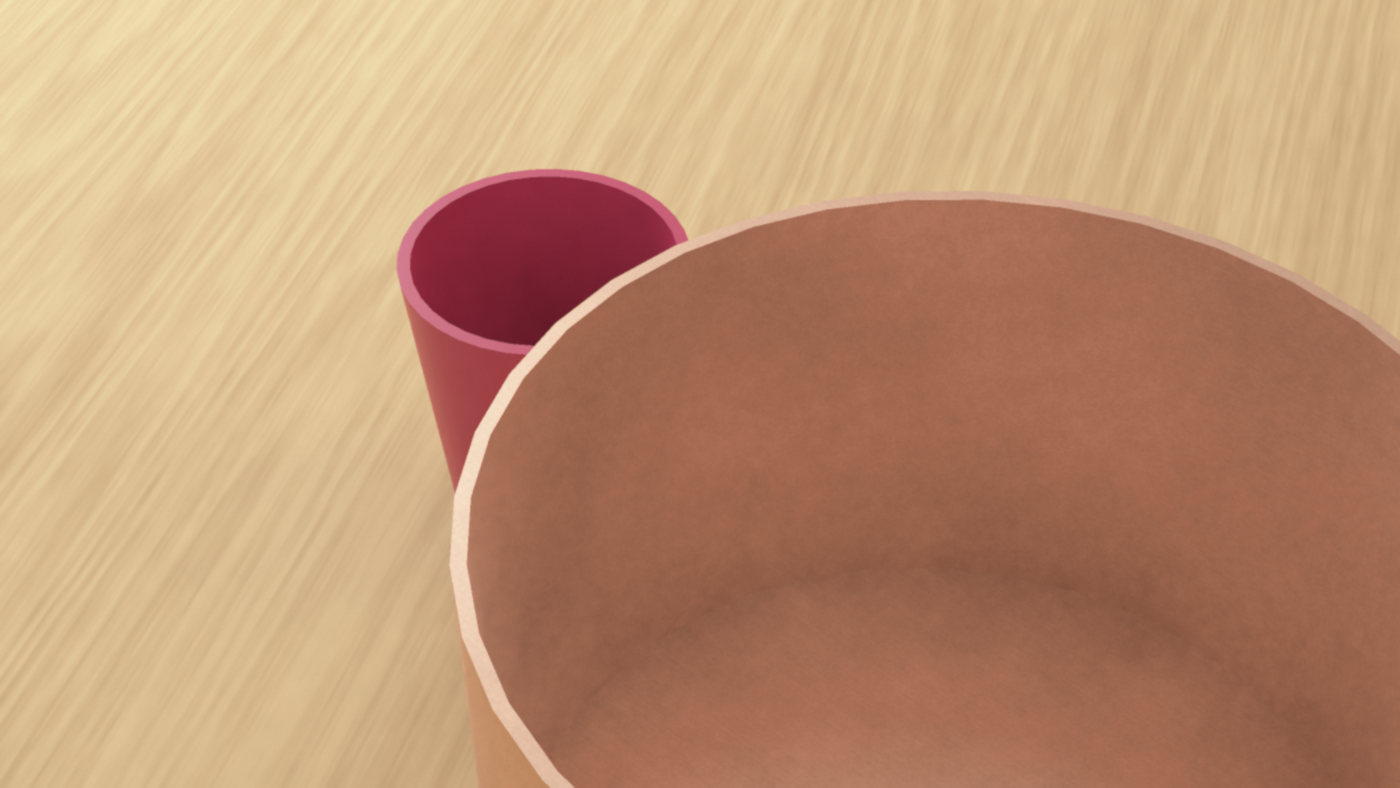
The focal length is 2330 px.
- Find the distance between the surface at (841, 395) and the camera. A rough figure will do.
- 53 cm
- How far is the surface at (481, 687) from where the picture was taken? A rough figure will do.
- 40 cm
- What's the camera's distance to the surface at (622, 261)? A rough figure will do.
- 56 cm
- Estimate the distance between the camera and the surface at (924, 601). A rough figure will do.
- 56 cm
